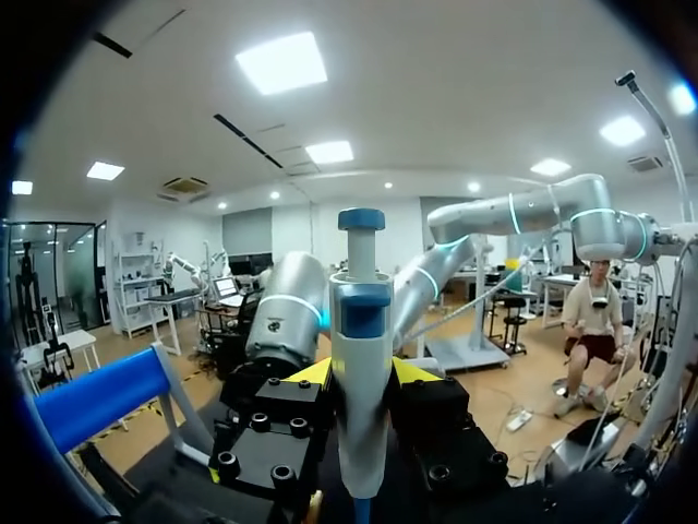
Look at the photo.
### Tell me if the point at 534,274 is beyond 24ft from the camera.
A: No B: Yes
A

### Estimate the distance between the camera and the point at 189,371.
A: 4.0ft B: 9.3ft C: 6.1ft D: 2.6ft
C

### Not the pixel distance, the real one: how far is the point at 392,200 from the point at 534,274?
A: 11.6ft B: 21.3ft
A

### Which object, the point at 307,128 or the point at 392,200, has more distance to the camera?
A: the point at 307,128 B: the point at 392,200
B

### Of the point at 414,84 and the point at 252,138, which has the smaller depth?
A: the point at 252,138 B: the point at 414,84
B

### Using depth, how far is the point at 189,371 from the point at 414,84?
A: 12.0ft B: 7.4ft
A

### Less than 20ft between the lens and the point at 277,194?
A: Yes B: No
A

### distance from the point at 307,128 to the point at 252,138?
A: 4.6ft B: 2.2ft
B

